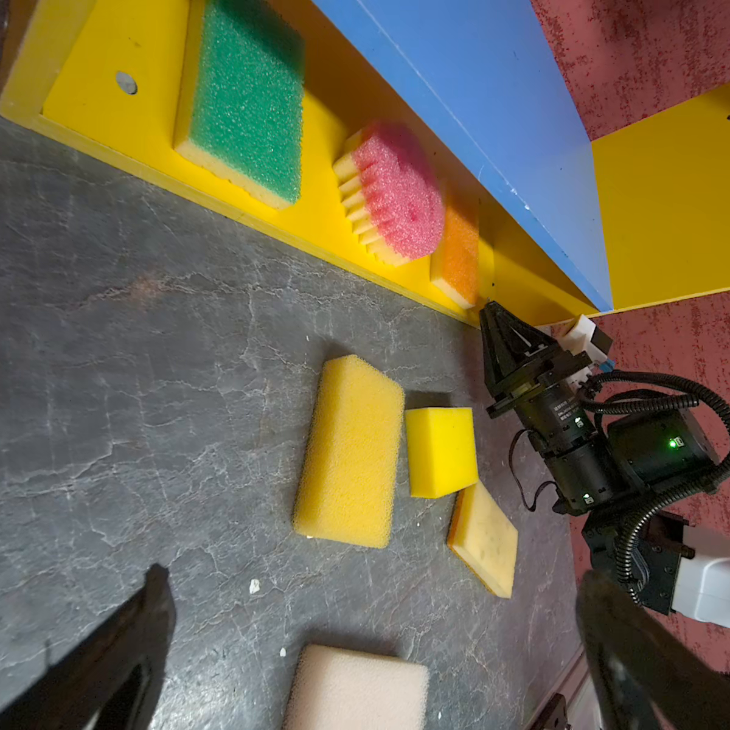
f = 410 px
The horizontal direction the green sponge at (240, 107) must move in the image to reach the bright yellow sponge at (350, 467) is right.
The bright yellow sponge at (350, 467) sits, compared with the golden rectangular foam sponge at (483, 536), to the left in the photo.
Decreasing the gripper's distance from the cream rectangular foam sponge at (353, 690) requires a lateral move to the left.
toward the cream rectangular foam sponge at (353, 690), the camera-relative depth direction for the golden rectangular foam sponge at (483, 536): closer
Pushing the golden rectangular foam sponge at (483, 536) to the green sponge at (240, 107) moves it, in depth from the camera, closer
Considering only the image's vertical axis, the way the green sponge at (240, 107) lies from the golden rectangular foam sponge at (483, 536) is up.
